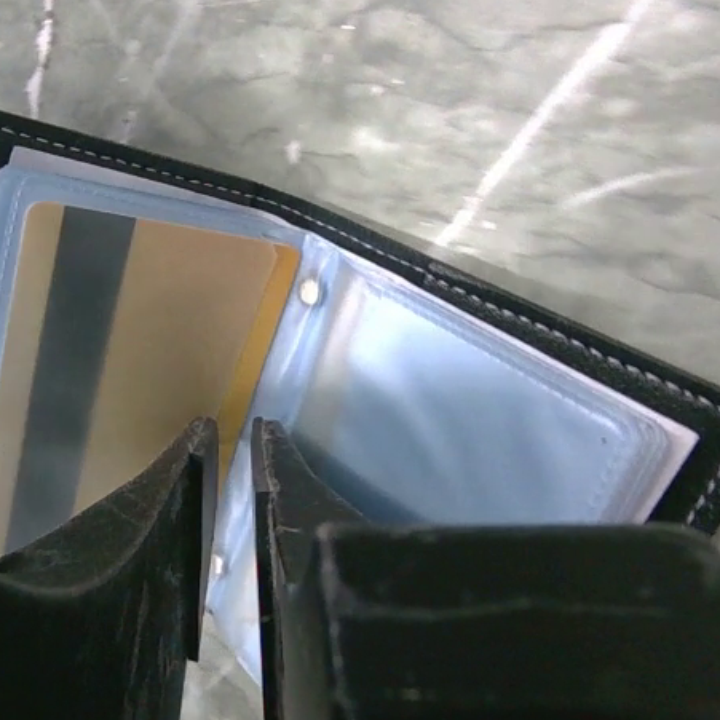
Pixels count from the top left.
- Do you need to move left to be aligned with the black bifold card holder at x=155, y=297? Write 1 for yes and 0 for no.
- 1
